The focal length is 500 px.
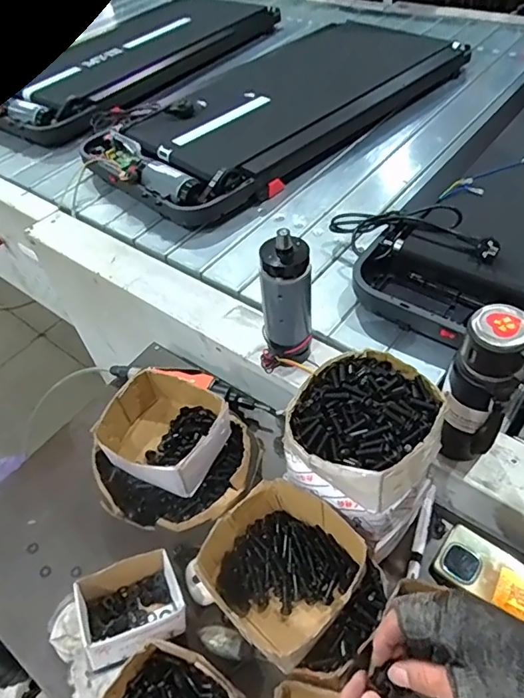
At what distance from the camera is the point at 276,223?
1.05m

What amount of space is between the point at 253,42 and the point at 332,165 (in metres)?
0.80

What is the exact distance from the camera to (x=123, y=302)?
100.9 centimetres

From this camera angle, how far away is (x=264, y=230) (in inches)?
40.86

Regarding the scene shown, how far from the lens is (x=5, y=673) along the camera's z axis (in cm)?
72.2

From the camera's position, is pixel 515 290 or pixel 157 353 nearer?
pixel 515 290

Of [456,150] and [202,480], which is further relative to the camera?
[456,150]

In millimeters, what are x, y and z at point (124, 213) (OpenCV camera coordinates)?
(-313, -309, 1136)

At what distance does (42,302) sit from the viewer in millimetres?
1581

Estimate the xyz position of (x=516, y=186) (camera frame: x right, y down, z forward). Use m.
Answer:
(0.559, -0.357, 1.093)

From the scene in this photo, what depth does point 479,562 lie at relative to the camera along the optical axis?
638 mm

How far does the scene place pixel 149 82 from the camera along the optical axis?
1.60 m

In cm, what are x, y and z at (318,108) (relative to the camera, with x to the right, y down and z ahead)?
(14.4, -61.7, 127.4)

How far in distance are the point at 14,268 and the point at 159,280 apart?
0.80 m

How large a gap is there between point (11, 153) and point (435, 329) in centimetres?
122.9

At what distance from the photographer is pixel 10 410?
165.9cm

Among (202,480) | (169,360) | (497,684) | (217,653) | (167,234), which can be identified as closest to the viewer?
(497,684)

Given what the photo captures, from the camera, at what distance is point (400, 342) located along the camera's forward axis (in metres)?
0.81

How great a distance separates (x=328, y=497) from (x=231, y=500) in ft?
0.52

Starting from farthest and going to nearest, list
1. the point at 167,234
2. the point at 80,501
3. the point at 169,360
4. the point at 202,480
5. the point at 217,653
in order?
the point at 167,234 → the point at 169,360 → the point at 80,501 → the point at 202,480 → the point at 217,653

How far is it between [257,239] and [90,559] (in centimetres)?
65.1

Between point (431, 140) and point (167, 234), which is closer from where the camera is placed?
point (167, 234)

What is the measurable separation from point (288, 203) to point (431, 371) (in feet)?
1.69
